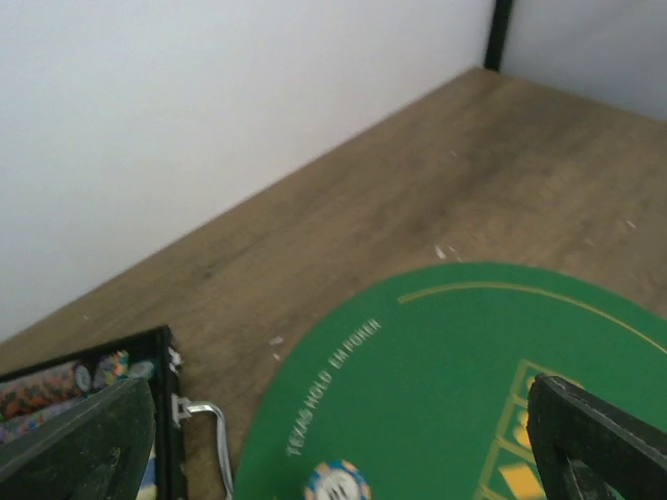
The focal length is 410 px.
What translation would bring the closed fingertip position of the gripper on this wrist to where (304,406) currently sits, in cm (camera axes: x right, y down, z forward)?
(-3.3, 11.5, 30.4)

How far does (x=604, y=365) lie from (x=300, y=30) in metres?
0.539

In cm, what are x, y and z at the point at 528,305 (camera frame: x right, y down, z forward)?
(21.6, 5.9, 46.0)

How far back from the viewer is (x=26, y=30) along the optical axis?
1.170ft

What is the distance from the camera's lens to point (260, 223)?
592 millimetres

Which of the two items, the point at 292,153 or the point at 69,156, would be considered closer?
the point at 69,156

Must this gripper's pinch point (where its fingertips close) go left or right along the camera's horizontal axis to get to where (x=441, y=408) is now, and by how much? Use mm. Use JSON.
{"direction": "right", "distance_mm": 98}

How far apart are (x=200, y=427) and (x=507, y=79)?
84.0 centimetres

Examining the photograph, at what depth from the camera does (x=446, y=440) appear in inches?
14.49

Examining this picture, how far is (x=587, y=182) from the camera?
597 millimetres

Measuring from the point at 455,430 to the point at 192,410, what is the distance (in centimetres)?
24.7

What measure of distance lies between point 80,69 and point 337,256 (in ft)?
1.124

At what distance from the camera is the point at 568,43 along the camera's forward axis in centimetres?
78.0

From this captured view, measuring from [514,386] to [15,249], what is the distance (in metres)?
0.546

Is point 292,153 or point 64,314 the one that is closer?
point 64,314

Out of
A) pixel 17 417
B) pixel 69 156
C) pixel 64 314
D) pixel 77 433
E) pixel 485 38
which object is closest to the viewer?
pixel 77 433

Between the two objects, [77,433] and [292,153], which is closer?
[77,433]

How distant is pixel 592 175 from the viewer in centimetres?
60.8

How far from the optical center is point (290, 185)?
647mm

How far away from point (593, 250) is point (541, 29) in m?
0.541

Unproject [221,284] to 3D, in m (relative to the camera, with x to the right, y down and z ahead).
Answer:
(-0.148, 0.040, 0.518)

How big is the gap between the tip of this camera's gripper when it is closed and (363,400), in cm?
32.4

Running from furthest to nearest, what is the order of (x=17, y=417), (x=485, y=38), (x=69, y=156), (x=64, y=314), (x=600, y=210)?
(x=485, y=38)
(x=600, y=210)
(x=64, y=314)
(x=69, y=156)
(x=17, y=417)

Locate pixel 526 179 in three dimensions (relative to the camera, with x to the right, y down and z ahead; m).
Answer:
(0.285, -0.111, 0.612)

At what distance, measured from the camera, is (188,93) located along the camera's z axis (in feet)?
1.591

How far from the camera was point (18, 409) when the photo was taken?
1.255 feet

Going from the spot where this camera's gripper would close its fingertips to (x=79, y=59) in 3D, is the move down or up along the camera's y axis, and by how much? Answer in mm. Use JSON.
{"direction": "up", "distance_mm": 224}
